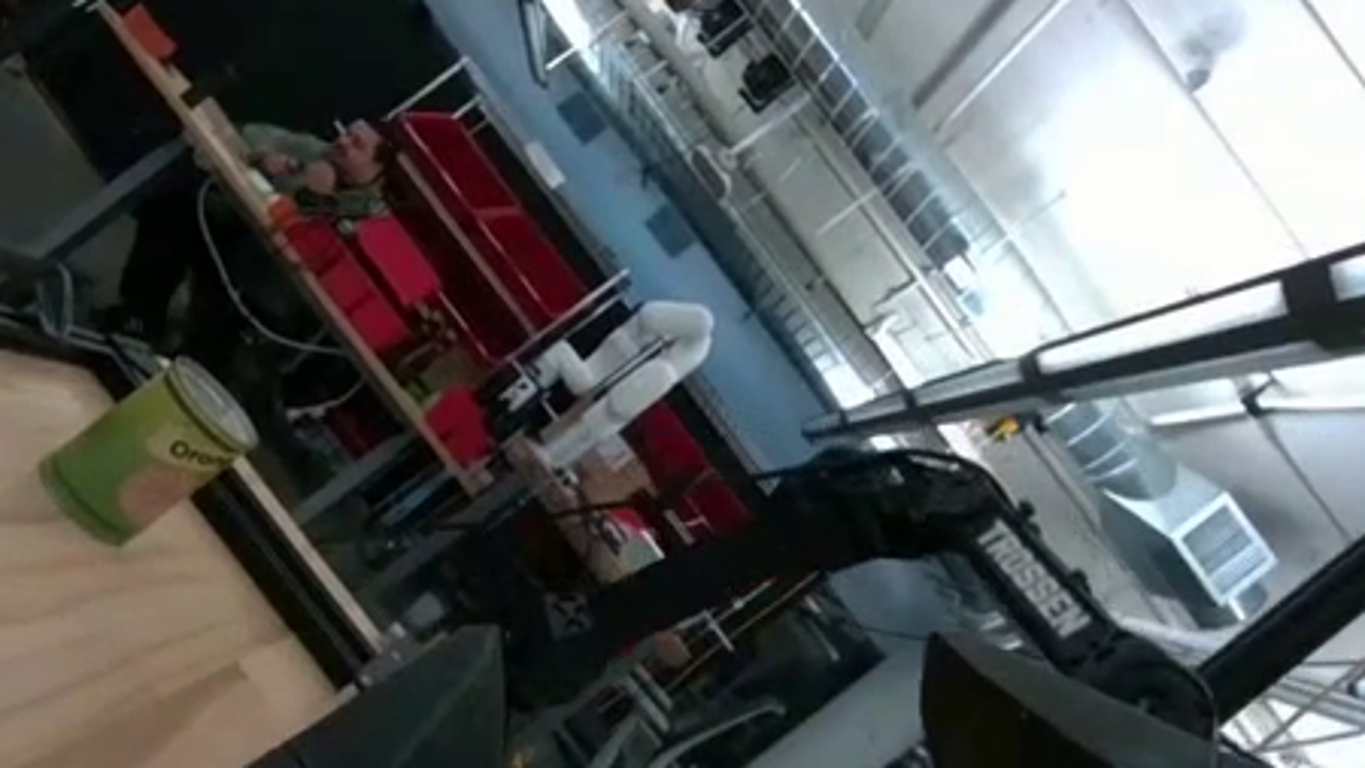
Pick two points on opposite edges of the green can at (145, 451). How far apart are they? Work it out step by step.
Real size ≈ 6.5 cm
Endpoints: (112, 407), (181, 499)
Size in pixels = √((181 - 112)² + (499 - 407)²) = 115 px
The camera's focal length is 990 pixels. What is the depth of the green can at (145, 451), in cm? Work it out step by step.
Depth = focal length × real size / size in pixels = 990 × 6.5 / 115 = 56.0 cm
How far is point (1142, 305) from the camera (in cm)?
346.6
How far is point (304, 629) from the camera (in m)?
0.77
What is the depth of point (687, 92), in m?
4.70
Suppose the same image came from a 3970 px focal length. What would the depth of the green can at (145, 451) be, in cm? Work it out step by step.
Depth = focal length × real size / size in pixels = 3970 × 6.5 / 115 = 224.4 cm
